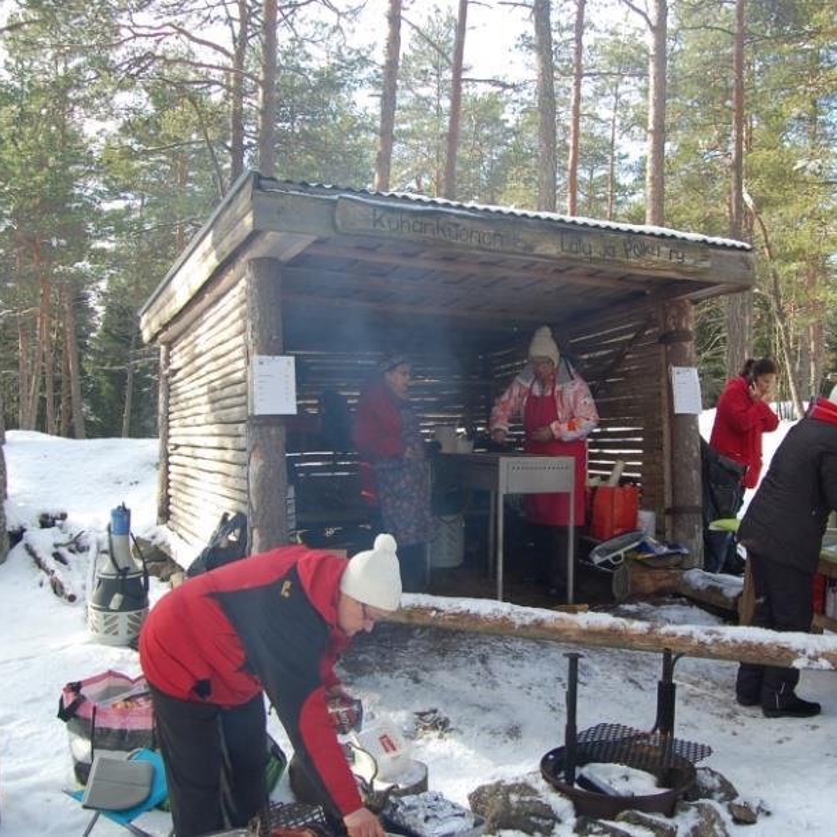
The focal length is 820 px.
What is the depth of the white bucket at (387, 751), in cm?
343.9
